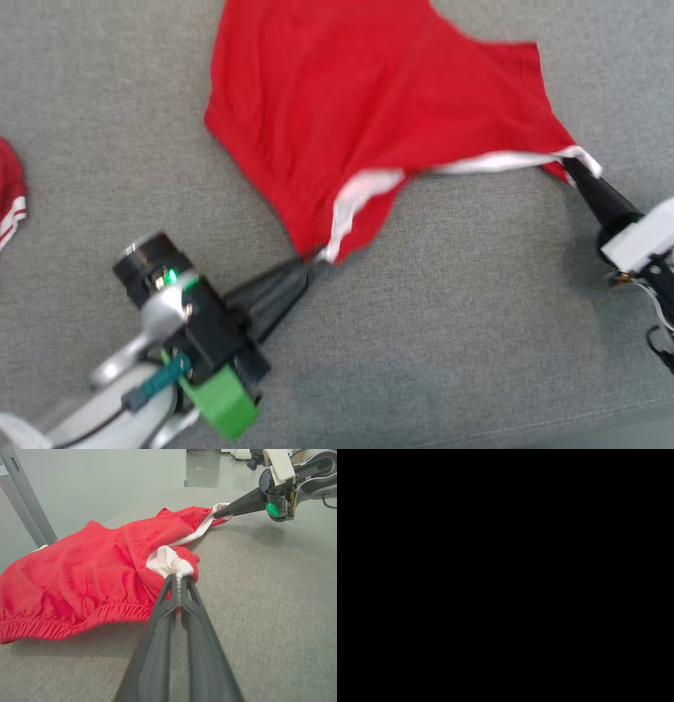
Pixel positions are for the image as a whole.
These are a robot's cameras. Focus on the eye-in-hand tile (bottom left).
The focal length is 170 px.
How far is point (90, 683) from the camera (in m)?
0.131
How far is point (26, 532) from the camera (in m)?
0.504
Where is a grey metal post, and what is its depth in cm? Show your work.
Location: (19, 498)
Opposite edges: (9, 499), (31, 487)
Span in pixels = √((31 - 9)² + (499 - 487)²) = 25 px
Physical span ≈ 6.9 cm
Depth = focal length × physical span / span in pixels = 170 × 6.9 / 25 = 46.9 cm
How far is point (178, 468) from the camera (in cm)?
108.7
